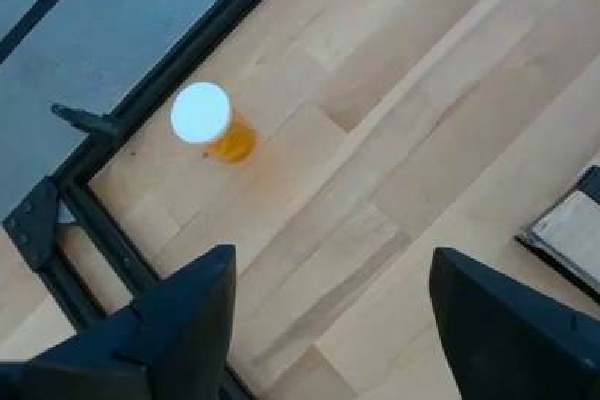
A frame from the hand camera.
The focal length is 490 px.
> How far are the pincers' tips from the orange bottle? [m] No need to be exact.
0.25 meters.
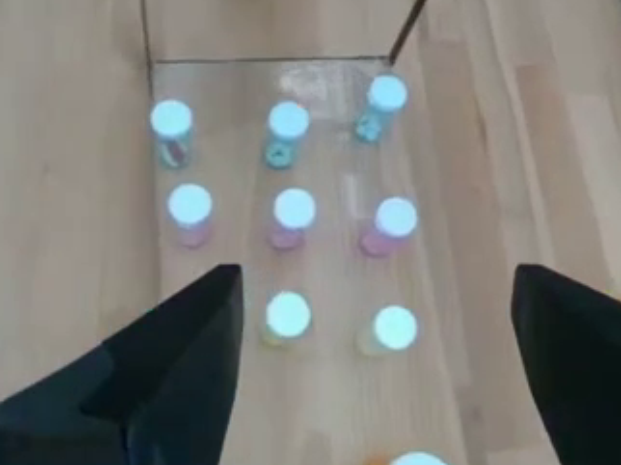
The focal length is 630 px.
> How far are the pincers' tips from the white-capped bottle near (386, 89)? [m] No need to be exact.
0.36 meters.
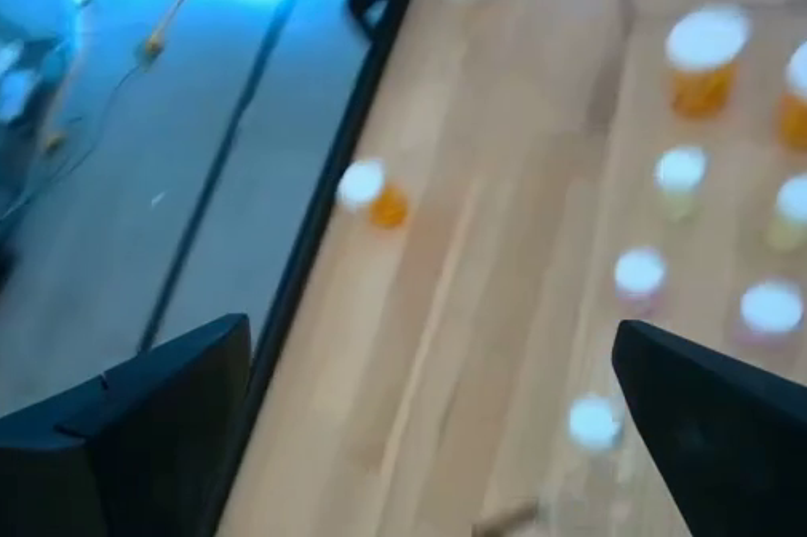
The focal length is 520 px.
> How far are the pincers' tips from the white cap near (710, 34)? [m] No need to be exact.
0.34 meters.
